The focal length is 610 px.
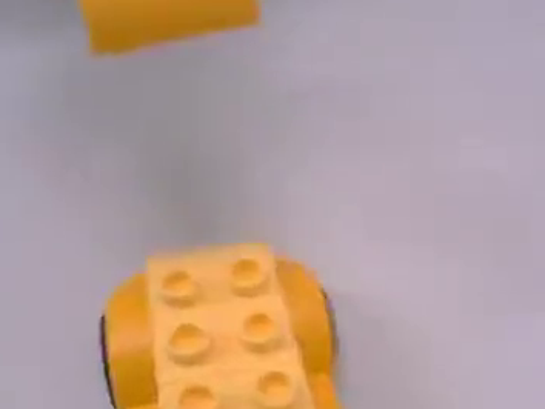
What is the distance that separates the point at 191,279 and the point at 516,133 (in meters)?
0.176

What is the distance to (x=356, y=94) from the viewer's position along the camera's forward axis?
0.279 metres

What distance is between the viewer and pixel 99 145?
0.814 ft

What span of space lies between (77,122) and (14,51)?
0.069 meters

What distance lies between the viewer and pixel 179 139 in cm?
25.3

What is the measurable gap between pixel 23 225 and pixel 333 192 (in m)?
0.114

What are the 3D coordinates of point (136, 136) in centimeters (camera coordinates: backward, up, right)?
(-25.3, 2.8, -5.6)

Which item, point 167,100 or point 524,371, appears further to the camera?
point 167,100

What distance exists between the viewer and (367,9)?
1.100ft

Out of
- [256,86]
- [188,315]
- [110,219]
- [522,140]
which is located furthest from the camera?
[256,86]

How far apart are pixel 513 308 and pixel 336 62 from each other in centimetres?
15.1

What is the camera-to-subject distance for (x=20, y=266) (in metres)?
0.202

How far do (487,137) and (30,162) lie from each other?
0.616ft

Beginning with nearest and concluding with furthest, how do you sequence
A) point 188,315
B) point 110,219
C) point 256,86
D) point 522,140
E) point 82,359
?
point 188,315 → point 82,359 → point 110,219 → point 522,140 → point 256,86

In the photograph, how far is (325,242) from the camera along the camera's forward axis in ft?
0.703

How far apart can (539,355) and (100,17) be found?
0.511ft

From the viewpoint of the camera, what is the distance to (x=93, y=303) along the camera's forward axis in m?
0.192

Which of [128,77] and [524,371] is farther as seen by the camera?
[128,77]

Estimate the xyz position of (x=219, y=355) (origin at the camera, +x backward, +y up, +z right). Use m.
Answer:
(-0.134, -0.034, -0.012)

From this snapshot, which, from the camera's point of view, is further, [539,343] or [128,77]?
[128,77]

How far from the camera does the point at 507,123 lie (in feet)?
0.878

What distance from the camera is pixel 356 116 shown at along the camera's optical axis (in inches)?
10.54

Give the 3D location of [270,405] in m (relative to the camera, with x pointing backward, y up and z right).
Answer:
(-0.122, -0.042, 0.000)
